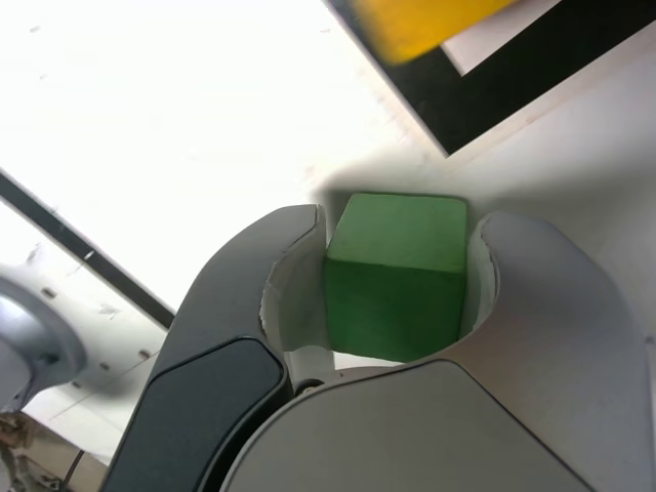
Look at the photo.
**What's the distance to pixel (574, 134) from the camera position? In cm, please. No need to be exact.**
~12 centimetres

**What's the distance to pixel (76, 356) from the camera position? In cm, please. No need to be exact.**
~27 centimetres

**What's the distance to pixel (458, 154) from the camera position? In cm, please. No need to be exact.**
~13 centimetres

